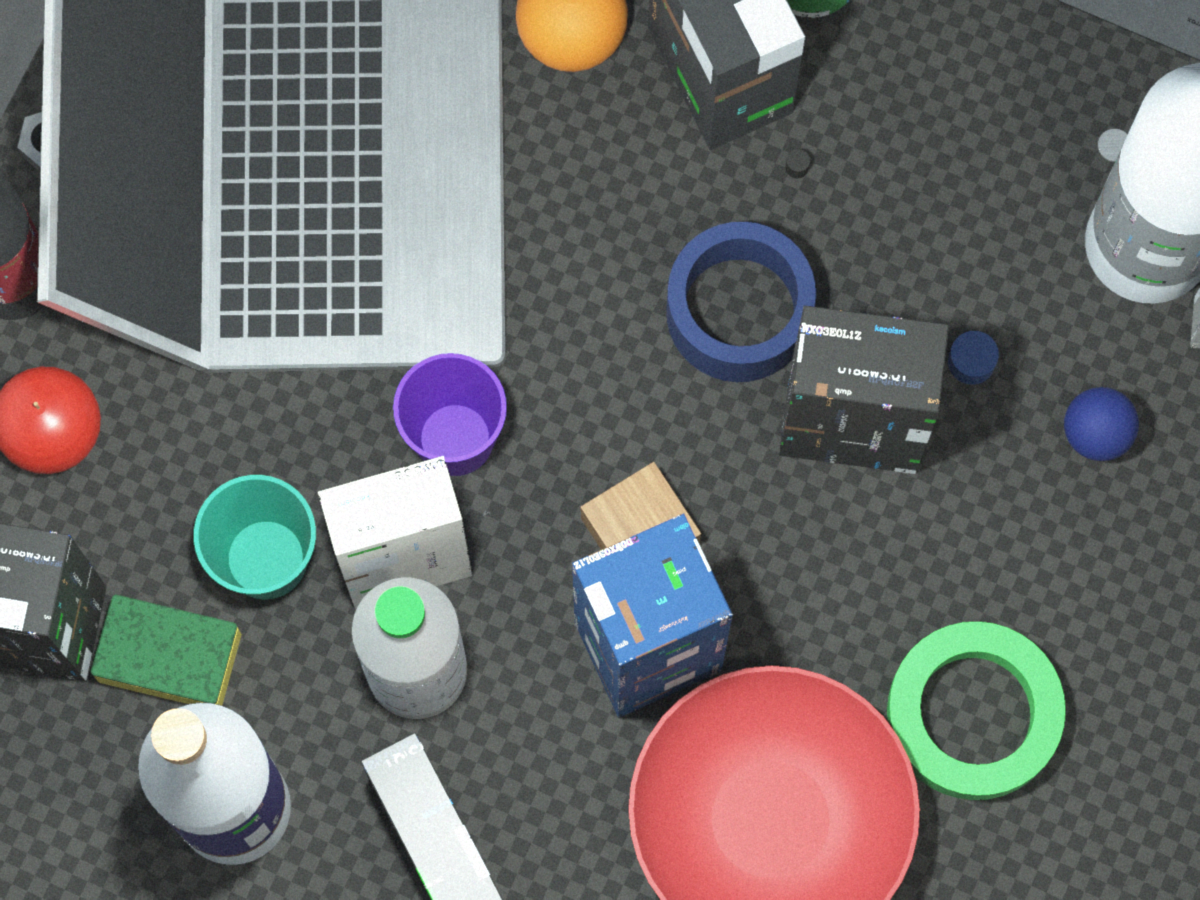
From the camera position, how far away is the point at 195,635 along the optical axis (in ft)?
7.230

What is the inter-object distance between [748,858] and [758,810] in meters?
0.033

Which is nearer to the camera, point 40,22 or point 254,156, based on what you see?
point 254,156

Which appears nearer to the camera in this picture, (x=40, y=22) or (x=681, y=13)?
(x=681, y=13)

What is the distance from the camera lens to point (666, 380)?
228.0cm

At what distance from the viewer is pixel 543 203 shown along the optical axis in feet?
7.581

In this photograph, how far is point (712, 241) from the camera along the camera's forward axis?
2.253 metres

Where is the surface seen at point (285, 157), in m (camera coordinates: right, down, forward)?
(-0.218, -0.202, 2.305)

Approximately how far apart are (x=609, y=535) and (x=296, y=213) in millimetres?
318

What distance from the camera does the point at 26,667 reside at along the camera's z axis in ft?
7.258

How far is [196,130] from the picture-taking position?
7.523 ft

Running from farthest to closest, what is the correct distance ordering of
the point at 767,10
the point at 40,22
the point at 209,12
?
the point at 40,22, the point at 209,12, the point at 767,10

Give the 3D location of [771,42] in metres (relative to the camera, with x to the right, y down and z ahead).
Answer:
(0.112, -0.267, 2.180)

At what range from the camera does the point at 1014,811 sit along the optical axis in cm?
220.7

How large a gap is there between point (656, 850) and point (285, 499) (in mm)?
336

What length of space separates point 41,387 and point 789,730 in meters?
0.546

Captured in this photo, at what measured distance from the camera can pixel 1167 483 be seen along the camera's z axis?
89.05 inches
